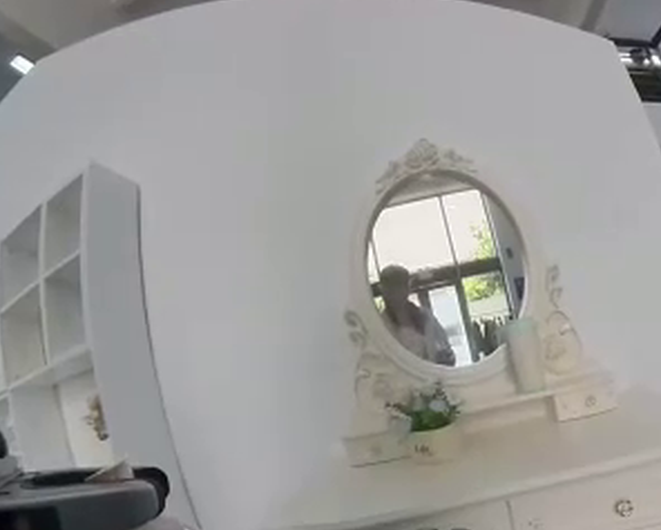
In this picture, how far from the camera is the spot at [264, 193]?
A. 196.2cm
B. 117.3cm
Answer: B
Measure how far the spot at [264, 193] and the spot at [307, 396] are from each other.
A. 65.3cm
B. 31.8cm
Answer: A
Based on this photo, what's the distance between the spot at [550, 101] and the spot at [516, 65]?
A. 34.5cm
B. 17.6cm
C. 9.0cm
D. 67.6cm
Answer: B
